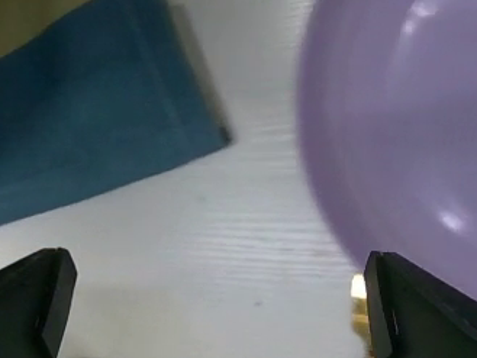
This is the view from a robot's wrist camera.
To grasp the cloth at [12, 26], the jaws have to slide left.
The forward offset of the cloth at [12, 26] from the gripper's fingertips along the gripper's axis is 0.170 meters.
